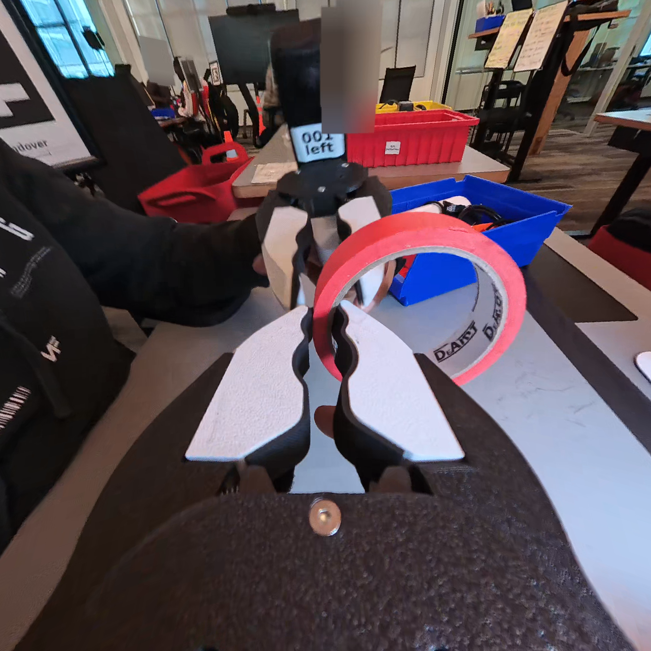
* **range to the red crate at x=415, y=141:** 763 millimeters
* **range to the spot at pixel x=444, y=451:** 64 millimeters
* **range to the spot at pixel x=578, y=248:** 516 millimeters
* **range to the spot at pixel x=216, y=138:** 3835 millimeters
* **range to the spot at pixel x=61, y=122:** 539 millimeters
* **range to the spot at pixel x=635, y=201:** 2392 millimeters
